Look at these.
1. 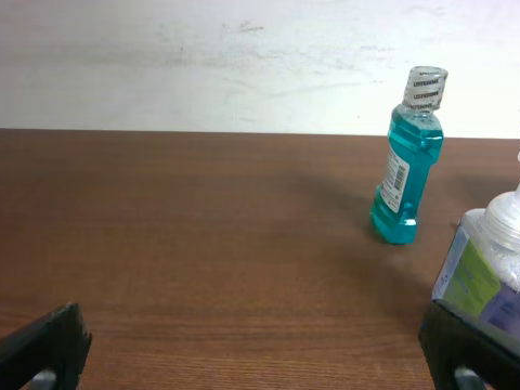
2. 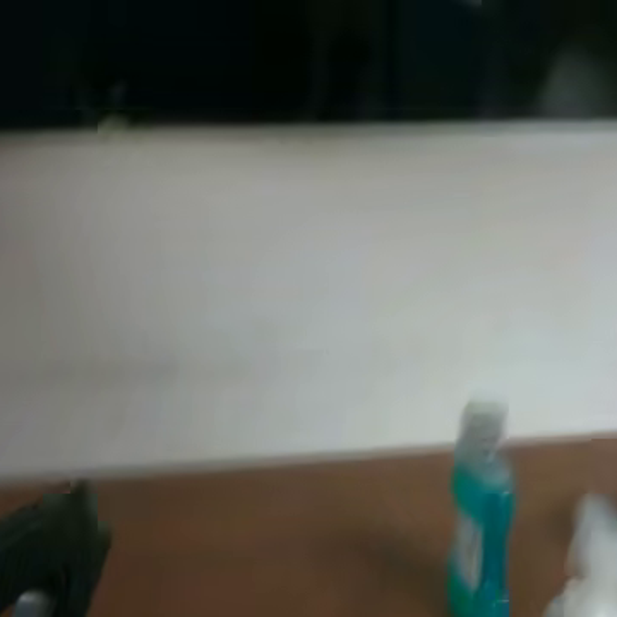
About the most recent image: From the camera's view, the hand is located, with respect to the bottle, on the left.
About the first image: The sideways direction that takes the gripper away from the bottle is left.
